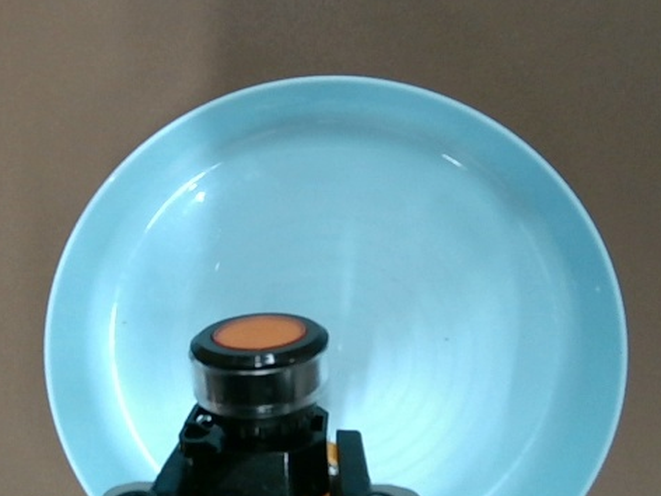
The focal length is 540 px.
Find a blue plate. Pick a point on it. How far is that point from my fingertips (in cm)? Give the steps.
Where the fingertips would meet: pixel (270, 478), depth ≈ 16.4 cm
Blue plate: pixel (370, 208), depth ≈ 17.5 cm
Forward = object depth - fingertip depth = 17.5 - 16.4 = 1.1 cm
Right of the fingertips ≈ 3.2 cm
Down from the fingertips ≈ -8.3 cm
Distance = √(forward² + right² + down²) = √(1.1² + 3.2² + (-8.3)²) = 9.0 cm
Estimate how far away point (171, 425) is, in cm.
19.3
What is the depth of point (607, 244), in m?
0.182
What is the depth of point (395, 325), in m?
0.183
